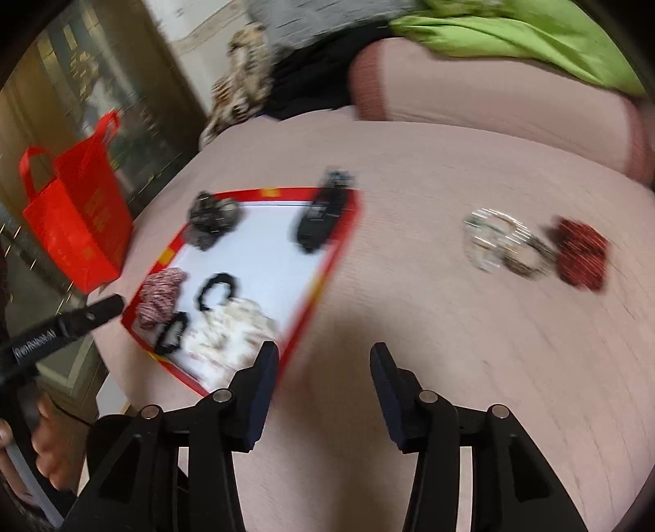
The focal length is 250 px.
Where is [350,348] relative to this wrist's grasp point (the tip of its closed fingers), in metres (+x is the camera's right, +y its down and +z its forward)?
(0.021, 0.017, 0.072)

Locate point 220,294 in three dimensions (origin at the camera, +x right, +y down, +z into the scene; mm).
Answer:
(-115, 14, 265)

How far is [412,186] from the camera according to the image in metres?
0.298

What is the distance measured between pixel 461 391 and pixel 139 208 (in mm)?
1216

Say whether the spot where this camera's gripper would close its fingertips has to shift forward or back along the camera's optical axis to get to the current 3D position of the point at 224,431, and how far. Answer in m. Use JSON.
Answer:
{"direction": "back", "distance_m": 0.066}

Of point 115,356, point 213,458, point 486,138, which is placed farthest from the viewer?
point 486,138

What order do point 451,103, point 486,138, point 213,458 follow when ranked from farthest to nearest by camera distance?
1. point 451,103
2. point 486,138
3. point 213,458

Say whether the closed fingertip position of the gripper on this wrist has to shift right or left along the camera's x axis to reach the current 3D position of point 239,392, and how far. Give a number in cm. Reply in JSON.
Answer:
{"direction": "left", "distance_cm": 3.1}

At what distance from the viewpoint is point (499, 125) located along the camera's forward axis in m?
0.347

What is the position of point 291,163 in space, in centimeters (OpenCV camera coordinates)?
(-5.8, -21.9, 42.6)

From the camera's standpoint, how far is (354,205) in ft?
0.884

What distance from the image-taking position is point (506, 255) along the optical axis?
0.202 m

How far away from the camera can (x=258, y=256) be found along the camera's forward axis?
0.287 meters

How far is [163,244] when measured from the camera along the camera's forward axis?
0.402 m

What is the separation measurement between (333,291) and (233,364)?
11.6 centimetres

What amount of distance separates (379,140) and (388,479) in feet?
1.572

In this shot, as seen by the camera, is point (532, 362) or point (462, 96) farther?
point (462, 96)

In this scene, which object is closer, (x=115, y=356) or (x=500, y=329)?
(x=500, y=329)

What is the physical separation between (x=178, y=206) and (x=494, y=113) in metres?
0.718

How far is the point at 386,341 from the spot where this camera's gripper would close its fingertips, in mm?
84

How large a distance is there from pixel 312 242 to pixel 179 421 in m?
0.201

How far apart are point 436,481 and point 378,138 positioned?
0.491 meters

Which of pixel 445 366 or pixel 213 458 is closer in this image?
pixel 213 458

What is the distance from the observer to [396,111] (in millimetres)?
454

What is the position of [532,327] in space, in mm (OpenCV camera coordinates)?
(180, 38, 159)

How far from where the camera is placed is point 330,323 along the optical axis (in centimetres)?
21.9

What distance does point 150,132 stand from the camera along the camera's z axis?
2.551ft
